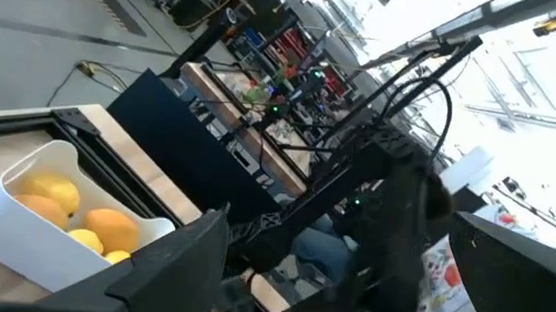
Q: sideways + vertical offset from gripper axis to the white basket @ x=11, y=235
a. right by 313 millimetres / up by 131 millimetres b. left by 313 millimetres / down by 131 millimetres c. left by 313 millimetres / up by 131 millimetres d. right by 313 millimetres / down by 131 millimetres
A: b
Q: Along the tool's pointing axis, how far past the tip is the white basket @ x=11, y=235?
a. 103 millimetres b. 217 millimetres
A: b
